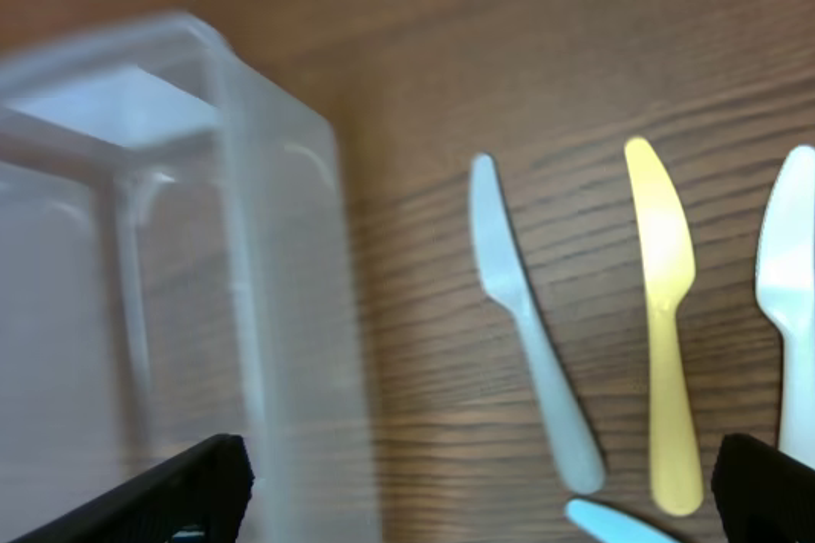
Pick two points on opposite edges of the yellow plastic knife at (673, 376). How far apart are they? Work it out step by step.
True span: about 16.7 cm
Opposite edges: (656, 156), (684, 515)
Span in pixels = sqrt((684 - 656)^2 + (515 - 156)^2) = 360 px
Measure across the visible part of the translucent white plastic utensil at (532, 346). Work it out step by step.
True span: about 16.8 cm
Opposite edges: (471, 177), (586, 493)
Span in pixels = sqrt((586 - 471)^2 + (493 - 177)^2) = 336 px
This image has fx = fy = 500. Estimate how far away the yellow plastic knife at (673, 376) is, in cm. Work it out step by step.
Distance = focal length * true span / span in pixels = 500 * 16.7 / 360 = 23.2 cm
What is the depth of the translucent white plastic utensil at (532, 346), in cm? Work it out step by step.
Distance = focal length * true span / span in pixels = 500 * 16.8 / 336 = 25.0 cm
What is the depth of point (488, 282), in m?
0.255
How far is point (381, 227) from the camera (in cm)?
27.4
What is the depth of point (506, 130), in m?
0.253
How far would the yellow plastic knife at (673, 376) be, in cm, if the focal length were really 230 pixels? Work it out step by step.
Distance = focal length * true span / span in pixels = 230 * 16.7 / 360 = 10.7 cm
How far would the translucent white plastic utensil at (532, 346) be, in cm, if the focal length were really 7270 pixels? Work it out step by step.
Distance = focal length * true span / span in pixels = 7270 * 16.8 / 336 = 363.5 cm
